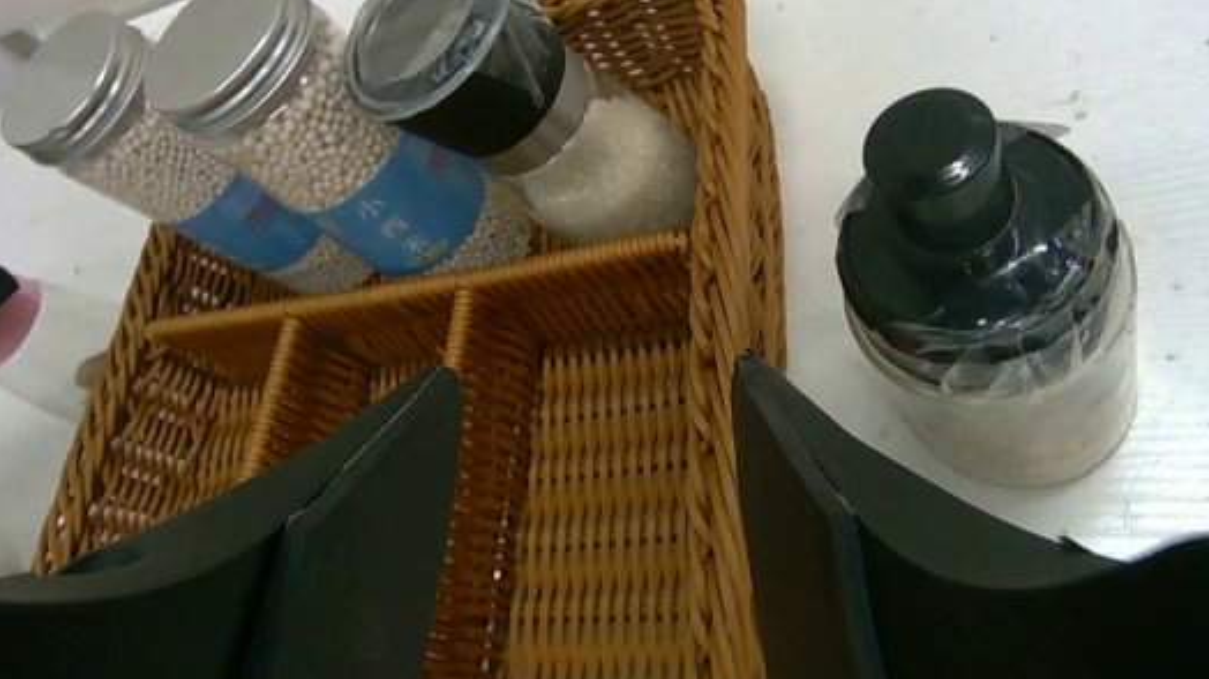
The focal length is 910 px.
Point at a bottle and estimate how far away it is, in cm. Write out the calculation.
Location: (981, 243)
Opposite edges: (843, 287), (1134, 287)
Span in pixels = 1134 − 843 = 291 px
True span ≈ 6.0 cm
Distance from the camera = focal length × true span / span in pixels = 910 × 6.0 / 291 = 18.8 cm
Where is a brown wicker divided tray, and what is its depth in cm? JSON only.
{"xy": [591, 654], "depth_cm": 29.1}
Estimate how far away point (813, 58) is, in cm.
37.4
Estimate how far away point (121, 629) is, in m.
0.05
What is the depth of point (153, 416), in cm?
39.6
